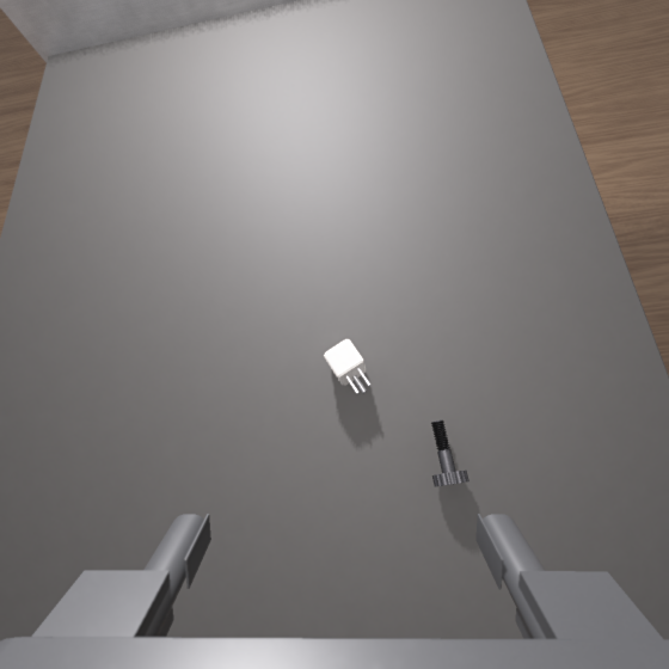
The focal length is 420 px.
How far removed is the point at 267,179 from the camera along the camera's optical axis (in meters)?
0.513

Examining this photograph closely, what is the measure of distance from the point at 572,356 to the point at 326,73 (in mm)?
474

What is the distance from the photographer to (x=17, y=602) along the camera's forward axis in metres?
0.381

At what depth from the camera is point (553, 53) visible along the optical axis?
5.593ft

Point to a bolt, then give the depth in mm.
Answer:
(446,459), 349 mm

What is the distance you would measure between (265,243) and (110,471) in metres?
0.288

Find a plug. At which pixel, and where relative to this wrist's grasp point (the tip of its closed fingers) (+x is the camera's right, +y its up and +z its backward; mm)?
[347,364], offset (9, 32, -244)

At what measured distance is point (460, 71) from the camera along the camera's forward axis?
527mm

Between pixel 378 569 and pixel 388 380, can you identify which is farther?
pixel 388 380

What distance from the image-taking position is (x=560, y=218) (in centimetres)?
43.3

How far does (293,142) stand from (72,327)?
34.7 cm

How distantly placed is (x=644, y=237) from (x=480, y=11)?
1.157 metres

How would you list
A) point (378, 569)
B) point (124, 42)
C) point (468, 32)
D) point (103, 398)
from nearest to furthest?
point (378, 569), point (103, 398), point (468, 32), point (124, 42)

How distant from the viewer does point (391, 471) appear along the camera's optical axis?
371mm

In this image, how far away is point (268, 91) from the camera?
56.8cm

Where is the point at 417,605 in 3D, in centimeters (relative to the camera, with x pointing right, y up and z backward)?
(6.6, -21.6, -33.3)

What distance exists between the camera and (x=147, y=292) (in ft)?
1.579

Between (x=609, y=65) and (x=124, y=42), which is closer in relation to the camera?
(x=124, y=42)

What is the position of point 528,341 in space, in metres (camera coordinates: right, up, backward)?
(0.183, -0.006, -0.393)
